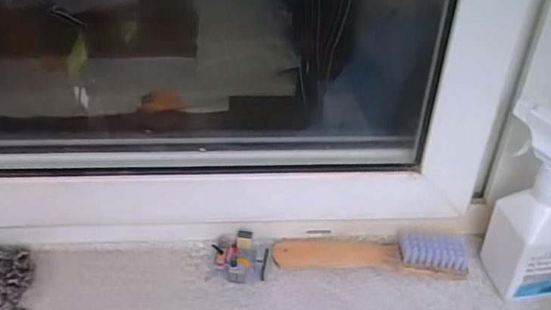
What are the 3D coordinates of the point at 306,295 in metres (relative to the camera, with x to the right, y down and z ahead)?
(0.031, 0.143, 0.538)

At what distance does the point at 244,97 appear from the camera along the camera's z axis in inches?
68.20

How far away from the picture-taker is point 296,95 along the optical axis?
5.812 ft

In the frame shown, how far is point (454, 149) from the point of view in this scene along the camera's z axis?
0.541 metres

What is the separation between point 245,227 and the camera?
0.566 m

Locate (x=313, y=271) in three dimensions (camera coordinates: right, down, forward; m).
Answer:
(0.041, 0.124, 0.562)

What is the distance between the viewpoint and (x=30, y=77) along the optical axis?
1.710m

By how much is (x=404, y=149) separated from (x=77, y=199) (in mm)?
346

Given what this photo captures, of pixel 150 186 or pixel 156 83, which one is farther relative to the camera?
pixel 156 83

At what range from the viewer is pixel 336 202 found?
556 millimetres

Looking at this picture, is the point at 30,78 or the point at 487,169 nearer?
the point at 487,169

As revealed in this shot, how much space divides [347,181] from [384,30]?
0.609 m

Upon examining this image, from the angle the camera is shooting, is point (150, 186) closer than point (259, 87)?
Yes

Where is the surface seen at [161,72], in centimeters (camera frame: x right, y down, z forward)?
(-39.6, -28.6, 180.3)

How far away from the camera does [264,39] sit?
69.41 inches

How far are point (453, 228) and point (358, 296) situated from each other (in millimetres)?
143

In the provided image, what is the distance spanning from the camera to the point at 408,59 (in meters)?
1.062

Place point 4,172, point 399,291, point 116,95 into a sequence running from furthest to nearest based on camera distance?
point 116,95 > point 399,291 > point 4,172

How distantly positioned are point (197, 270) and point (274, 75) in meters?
1.266

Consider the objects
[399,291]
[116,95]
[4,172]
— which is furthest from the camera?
[116,95]

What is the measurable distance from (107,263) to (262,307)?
0.174 m

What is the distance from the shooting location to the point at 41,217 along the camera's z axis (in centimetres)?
53.3

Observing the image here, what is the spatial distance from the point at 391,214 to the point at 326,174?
89 mm
